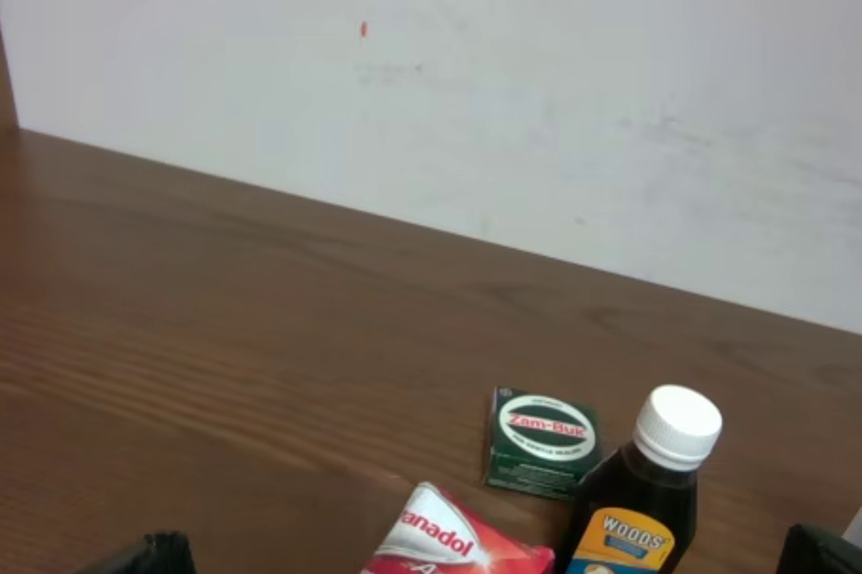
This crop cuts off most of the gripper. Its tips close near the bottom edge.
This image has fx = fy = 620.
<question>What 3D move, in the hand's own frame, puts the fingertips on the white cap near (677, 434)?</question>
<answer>The gripper should go 8 cm right, 6 cm down and 12 cm forward.</answer>
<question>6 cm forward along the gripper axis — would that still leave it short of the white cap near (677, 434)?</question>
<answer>Yes.</answer>
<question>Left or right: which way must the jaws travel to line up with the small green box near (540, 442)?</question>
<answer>It's right for the small green box near (540, 442).</answer>
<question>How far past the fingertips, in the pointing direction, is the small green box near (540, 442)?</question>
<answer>Around 21 cm to go.</answer>
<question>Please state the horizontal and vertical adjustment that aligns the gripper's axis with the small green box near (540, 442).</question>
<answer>Shift 4 cm right and 13 cm down.</answer>
